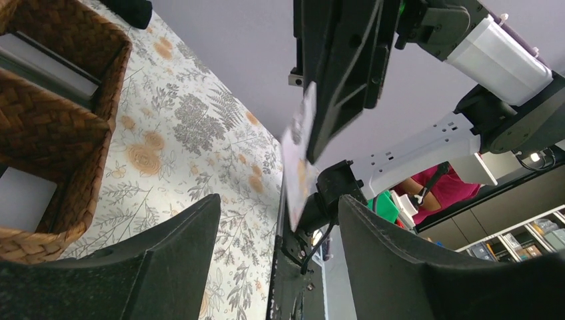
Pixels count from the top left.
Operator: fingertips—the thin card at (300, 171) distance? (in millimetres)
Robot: Something like 42 millimetres.
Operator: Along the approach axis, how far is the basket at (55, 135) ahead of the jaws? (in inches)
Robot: 3.2 inches.
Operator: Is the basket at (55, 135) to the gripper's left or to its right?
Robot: Left!
